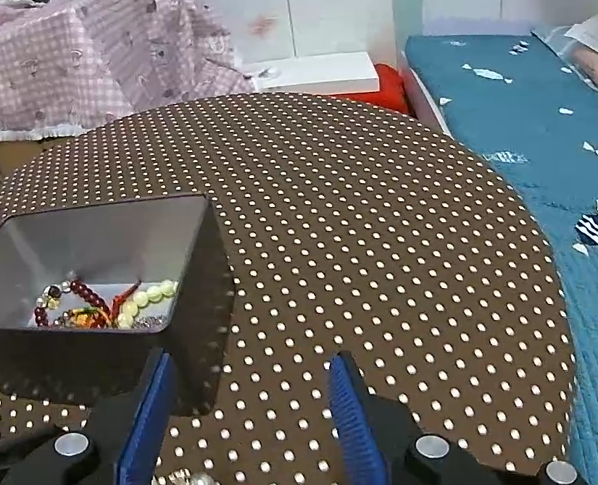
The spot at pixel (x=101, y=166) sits 41.6 cm from the camera.
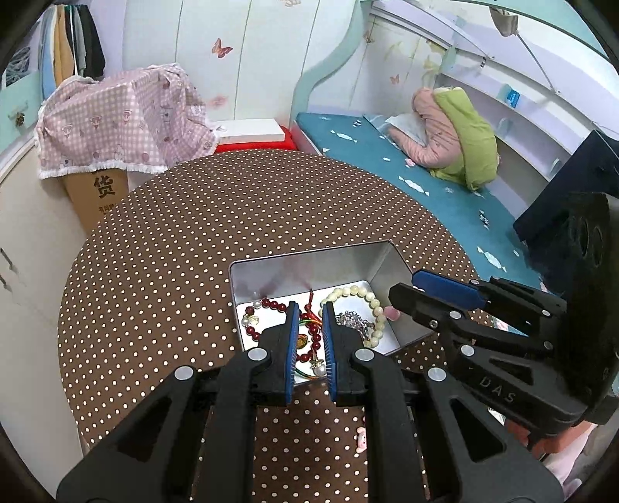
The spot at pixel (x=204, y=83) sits 104.4 cm from the camera.
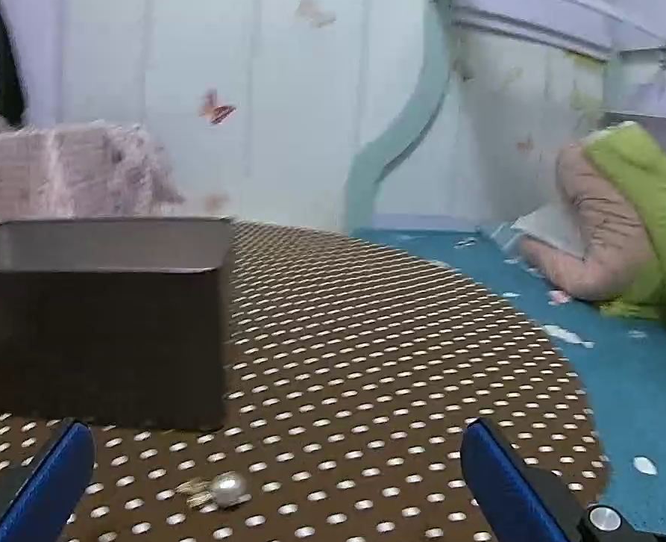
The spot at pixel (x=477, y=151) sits 169.6 cm from the camera.
